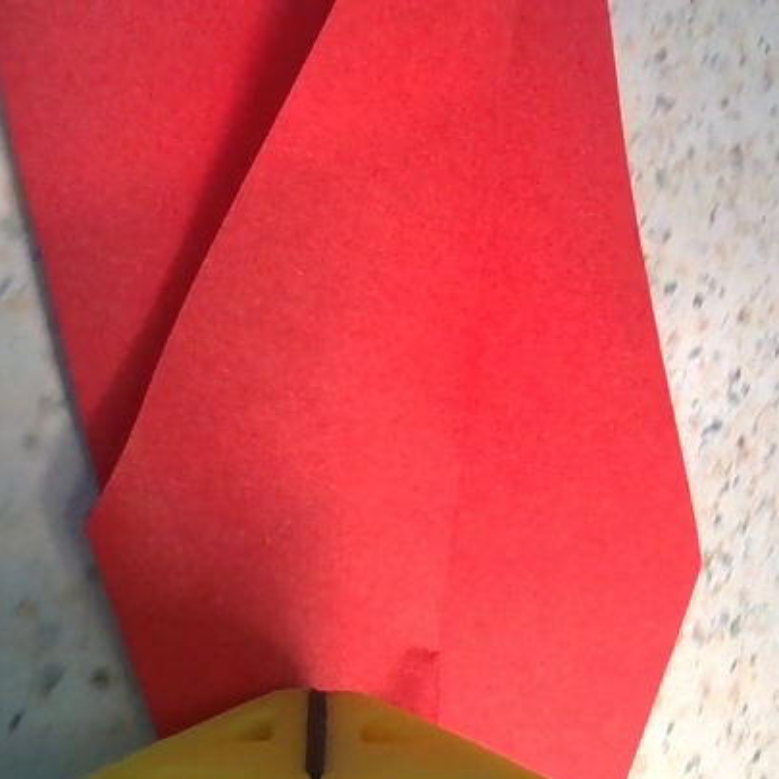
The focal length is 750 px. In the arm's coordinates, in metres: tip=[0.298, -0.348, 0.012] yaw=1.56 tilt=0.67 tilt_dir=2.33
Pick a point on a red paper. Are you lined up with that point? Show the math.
Red paper: pixel (341, 258)
Spot straight below the gripper: (304, 727)
Gap right in the picture ≈ 0.004 m
Gap up in the picture ≈ 0.060 m
Picture right, in the arm's axes = (cos(yaw), sin(yaw)) = (cos(1.56), sin(1.56)) = (0.011, 1.000)
Picture up, in the arm's axes = (-sin(yaw), cos(yaw)) = (-1.000, 0.011)
Move = gap right · picture right + gap up · picture up = 0.004 · (0.011, 1.000) + 0.060 · (-1.000, 0.011) = (-0.060, 0.005) m
New position = tip + move = (0.298, -0.348) + (-0.060, 0.005) = (0.238, -0.343) m
Distance to move = √((-0.060)² + 0.005²) = 0.060 m
Lined up (within 0.02 m)? 0.060 ≥ 0.02, so no
